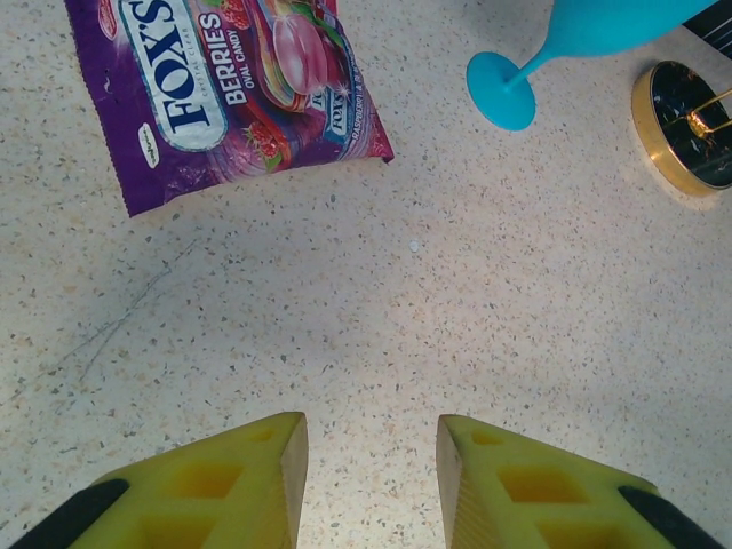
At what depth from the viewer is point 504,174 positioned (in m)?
0.360

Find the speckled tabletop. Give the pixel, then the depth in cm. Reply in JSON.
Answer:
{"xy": [458, 321], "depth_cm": 30.4}

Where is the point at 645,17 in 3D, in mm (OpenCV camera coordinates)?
(166, -152, 262)

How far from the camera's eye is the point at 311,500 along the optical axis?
235 mm

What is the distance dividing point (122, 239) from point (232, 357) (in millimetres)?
83

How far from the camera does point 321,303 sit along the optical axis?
0.265 meters

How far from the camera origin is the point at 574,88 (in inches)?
17.02

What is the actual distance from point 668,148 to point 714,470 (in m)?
0.304

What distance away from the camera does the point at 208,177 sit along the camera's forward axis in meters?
0.237

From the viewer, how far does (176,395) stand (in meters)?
0.220

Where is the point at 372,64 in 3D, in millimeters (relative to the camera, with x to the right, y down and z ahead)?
(5, -155, 328)

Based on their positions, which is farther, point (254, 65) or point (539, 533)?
point (254, 65)

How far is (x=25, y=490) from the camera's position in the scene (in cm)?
18.7

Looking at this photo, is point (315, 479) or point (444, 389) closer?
point (315, 479)

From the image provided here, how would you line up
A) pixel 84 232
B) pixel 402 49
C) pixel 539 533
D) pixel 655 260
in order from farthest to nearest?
pixel 655 260 → pixel 402 49 → pixel 84 232 → pixel 539 533

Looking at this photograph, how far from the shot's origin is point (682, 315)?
41.7cm

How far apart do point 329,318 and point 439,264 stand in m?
0.091

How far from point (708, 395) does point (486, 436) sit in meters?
0.445
